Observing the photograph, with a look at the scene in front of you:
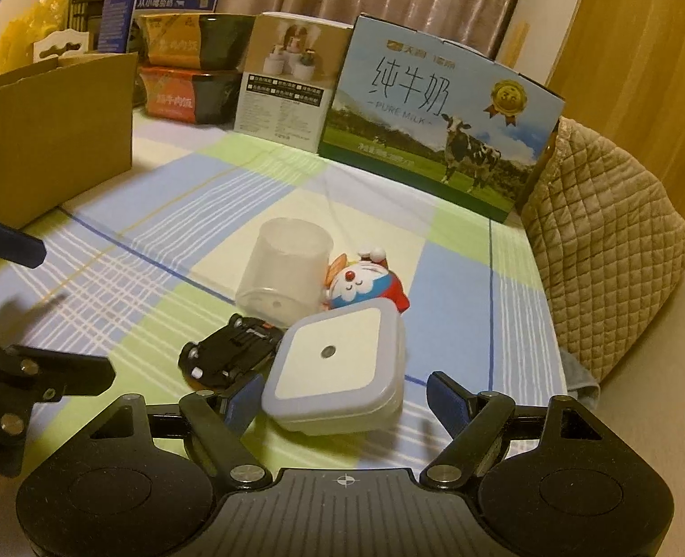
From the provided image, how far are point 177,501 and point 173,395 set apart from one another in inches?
4.75

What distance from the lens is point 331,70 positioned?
36.1 cm

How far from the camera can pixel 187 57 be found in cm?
35.5

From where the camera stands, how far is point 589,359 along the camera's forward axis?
0.549 meters

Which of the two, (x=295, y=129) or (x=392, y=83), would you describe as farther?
(x=295, y=129)

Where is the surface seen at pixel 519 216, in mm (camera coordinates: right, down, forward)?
(285, -104, 482)

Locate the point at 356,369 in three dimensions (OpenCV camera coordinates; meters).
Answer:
(0.006, 0.038, 0.136)

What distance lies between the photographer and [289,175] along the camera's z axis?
0.360m

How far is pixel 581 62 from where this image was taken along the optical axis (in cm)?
35.9

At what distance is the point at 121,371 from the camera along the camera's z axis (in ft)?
0.479

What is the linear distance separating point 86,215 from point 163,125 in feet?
0.831

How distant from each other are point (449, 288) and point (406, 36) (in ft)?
0.964

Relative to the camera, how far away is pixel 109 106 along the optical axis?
228 millimetres

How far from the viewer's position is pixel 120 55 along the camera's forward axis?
20.5cm

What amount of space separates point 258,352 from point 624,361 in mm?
837

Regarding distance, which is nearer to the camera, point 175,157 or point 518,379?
point 518,379

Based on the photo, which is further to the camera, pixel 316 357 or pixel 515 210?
pixel 515 210
